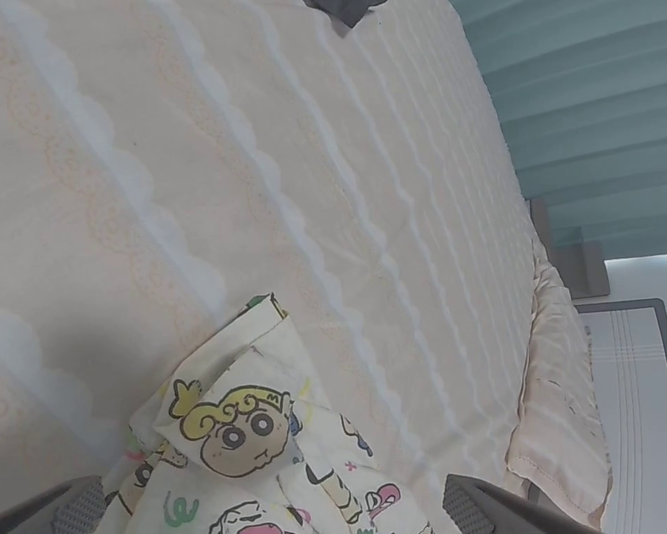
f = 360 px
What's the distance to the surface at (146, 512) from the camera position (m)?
0.10 metres
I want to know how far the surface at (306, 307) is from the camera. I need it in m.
0.21 metres
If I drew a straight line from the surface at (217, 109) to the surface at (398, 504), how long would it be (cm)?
29 centimetres
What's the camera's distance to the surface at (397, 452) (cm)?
27 centimetres
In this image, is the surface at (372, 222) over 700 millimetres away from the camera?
No
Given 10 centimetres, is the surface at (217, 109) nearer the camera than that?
No
